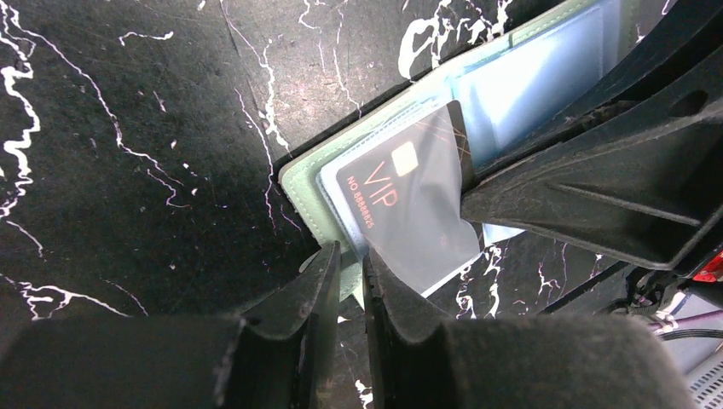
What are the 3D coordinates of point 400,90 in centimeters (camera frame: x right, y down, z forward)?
(1.7, -4.4, 13.7)

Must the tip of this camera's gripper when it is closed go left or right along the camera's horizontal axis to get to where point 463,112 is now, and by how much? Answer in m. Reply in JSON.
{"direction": "right", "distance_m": 0.045}

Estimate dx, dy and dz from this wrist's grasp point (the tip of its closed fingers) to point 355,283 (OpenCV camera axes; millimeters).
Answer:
(2, 15, 10)

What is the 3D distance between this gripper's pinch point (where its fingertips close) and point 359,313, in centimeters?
4.7

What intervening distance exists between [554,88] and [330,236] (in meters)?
0.116

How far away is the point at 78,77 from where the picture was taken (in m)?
0.094

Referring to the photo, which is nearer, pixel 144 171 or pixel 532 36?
pixel 144 171

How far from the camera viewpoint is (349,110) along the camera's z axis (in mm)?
131

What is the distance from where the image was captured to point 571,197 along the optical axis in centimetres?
13.9

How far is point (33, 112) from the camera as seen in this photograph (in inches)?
3.67

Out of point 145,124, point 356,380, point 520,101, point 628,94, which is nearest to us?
point 145,124

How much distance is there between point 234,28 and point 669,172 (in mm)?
148

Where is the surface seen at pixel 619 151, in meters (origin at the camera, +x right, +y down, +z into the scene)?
(0.089, -0.019, 0.122)

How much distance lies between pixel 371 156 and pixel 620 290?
30.8 centimetres

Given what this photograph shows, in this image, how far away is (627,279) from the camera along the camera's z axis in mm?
317

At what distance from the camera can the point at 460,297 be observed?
0.214 m

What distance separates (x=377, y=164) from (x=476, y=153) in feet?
0.159

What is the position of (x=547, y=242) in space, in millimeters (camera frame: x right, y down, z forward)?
(121, 21, 229)

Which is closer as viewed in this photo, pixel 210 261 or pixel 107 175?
pixel 107 175

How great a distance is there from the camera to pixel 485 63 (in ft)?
0.468

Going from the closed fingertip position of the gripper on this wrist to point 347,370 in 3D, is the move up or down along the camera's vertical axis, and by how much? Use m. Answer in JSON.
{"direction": "down", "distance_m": 0.070}

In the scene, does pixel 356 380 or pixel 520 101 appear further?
pixel 356 380

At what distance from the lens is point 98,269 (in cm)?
11.7

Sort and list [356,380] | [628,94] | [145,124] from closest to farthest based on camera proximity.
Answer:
[145,124]
[628,94]
[356,380]

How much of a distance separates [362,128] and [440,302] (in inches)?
4.69

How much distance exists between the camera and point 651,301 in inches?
13.42

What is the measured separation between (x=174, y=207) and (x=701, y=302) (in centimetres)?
54.1
